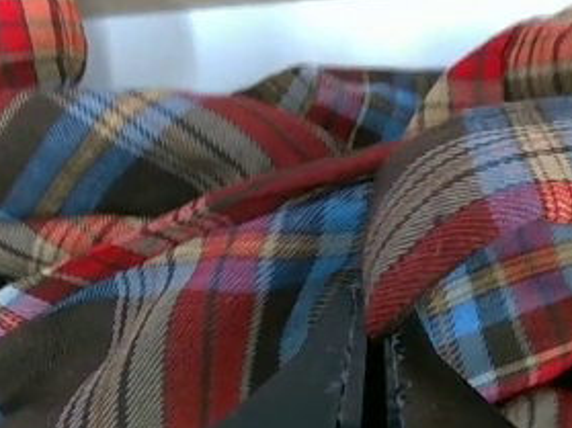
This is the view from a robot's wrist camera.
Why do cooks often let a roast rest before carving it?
Resting lets the juices settle back through the meat, so less runs out when it is carved.
I'd like the distance from the camera to the surface at x=560, y=283. I need it in m.
0.186 meters
What depth does the camera see the surface at x=372, y=332 at (m)?
0.119 meters
Distance of the surface at x=271, y=127 from the lens (m)?
0.217 meters
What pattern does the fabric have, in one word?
Plaid
Estimate the camera's range to the spot near x=523, y=207. I need it in m.
0.110 meters
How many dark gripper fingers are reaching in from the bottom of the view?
Two dark gripper fingers are reaching in from the bottom.
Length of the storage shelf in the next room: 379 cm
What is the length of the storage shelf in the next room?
The storage shelf in the next room is 379 cm long.
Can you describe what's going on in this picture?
A crumpled, multicoloured cloth fills most of the view, lying in folds with a pale surface visible behind it. Dark gripper fingers at the bottom are close to a fold of the cloth and seem to be pinching it.
